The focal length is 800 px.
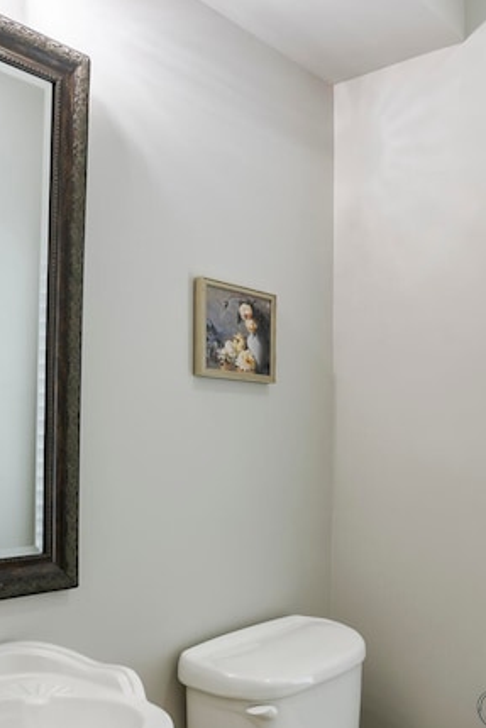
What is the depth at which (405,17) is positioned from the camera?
2.15m

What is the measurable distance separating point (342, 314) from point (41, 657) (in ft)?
4.47

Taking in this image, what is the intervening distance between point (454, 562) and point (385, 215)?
3.29 feet

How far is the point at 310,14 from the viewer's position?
214 centimetres

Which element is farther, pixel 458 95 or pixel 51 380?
pixel 458 95

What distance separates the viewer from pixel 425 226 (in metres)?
2.25

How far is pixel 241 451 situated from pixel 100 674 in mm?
776

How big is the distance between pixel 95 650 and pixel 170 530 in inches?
13.0

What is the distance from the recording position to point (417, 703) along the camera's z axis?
2.10m

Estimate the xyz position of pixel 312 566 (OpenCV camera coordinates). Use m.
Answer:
(0.20, 0.60, 2.27)

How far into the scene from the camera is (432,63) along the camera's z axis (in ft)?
7.56

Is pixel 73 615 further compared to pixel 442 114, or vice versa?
pixel 442 114

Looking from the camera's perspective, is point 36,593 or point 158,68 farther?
point 158,68

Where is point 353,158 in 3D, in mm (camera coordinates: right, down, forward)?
(328, -596, 2444)

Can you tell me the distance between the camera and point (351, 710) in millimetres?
1853

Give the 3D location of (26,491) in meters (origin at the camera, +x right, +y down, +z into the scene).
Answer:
(-0.42, 0.26, 1.55)

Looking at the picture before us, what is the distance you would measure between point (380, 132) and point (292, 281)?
520mm

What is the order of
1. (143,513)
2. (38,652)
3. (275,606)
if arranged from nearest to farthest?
(38,652)
(143,513)
(275,606)

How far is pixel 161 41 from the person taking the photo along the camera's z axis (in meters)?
1.95

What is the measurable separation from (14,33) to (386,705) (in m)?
1.88

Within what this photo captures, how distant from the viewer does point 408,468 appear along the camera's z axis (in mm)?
2205

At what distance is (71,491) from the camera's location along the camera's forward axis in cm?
160

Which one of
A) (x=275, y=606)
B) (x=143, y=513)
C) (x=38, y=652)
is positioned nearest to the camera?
(x=38, y=652)
